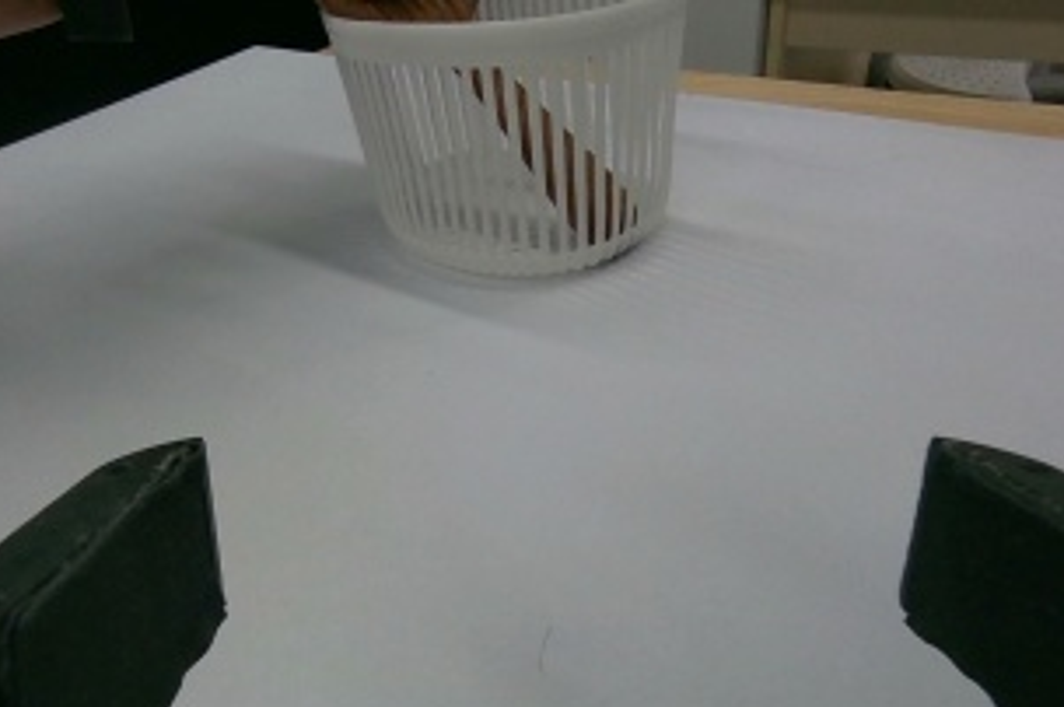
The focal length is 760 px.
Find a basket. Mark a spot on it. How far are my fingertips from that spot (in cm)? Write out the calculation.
Where the fingertips would meet: pixel (552, 463), depth ≈ 11.2 cm
Basket: pixel (512, 103), depth ≈ 25.1 cm
Ahead = object depth - fingertip depth = 25.1 - 11.2 = 13.9 cm
Right of the fingertips ≈ -0.2 cm
Down from the fingertips ≈ -11.1 cm
Total distance = √(ahead² + right² + down²) = √(13.9² + (-0.2)² + (-11.1)²) = 17.8 cm
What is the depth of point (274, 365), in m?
0.278
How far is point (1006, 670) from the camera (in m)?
0.080
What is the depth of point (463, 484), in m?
0.220
